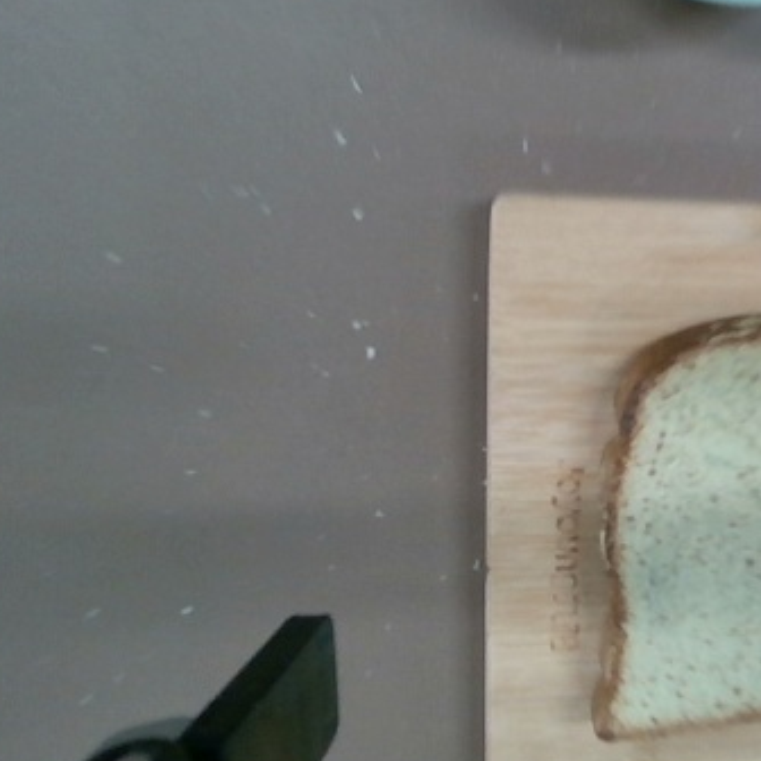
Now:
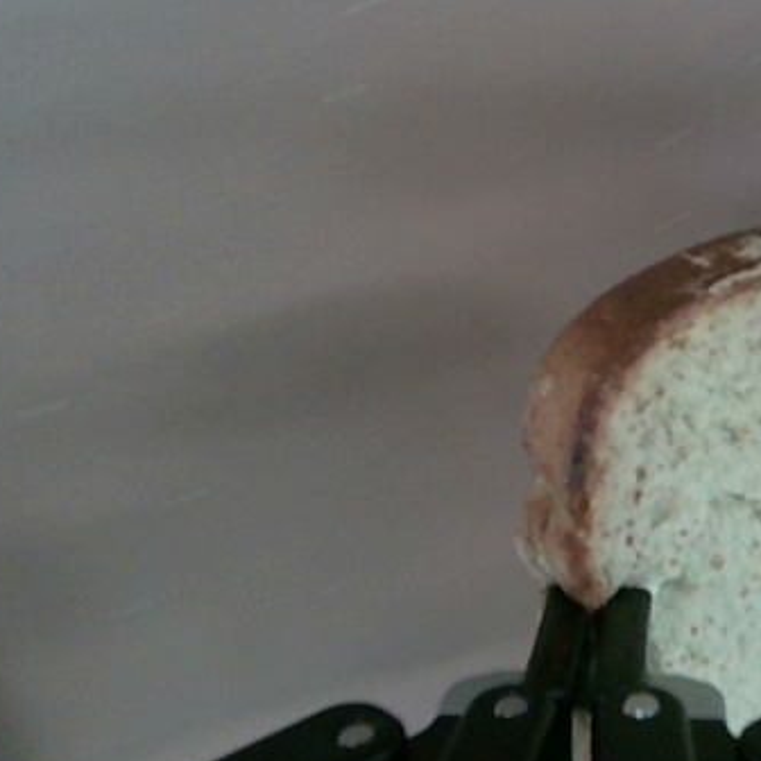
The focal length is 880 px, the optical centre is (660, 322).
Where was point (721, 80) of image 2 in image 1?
[174, 208]
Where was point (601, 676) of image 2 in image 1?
on the gripper
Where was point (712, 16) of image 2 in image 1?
[170, 138]
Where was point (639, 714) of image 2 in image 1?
on the gripper
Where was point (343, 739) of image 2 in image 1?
on the gripper
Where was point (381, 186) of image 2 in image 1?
out of view
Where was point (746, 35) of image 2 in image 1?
[210, 166]
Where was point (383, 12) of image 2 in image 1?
out of view
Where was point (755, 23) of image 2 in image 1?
[224, 157]
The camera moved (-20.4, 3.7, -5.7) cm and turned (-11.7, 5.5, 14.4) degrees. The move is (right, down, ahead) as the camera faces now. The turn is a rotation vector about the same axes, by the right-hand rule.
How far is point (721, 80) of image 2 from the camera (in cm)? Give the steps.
Match in image 1: (174, 208)
Lens distortion: small
Corrected for the turn = (174, 208) rotated by (11.7, -5.5, -14.4) degrees = (-1, 158)
Parallax in x = -1 - 721 = -722 px
Pixels from centre = -1 - 660 = -661 px
Depth = (focal length * move right - pixels from centre * move ahead) / parallax = (880 * (-20.4) - (-661) * (-5.7)) / (-722) = (-17952 - 3767.7) / (-722) = -21719.7 / (-722) = 30.1 cm
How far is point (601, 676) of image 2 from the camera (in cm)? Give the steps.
Match in image 1: it moves with the camera, so can't triangulate
Depth by eye ≈ 12.8 cm
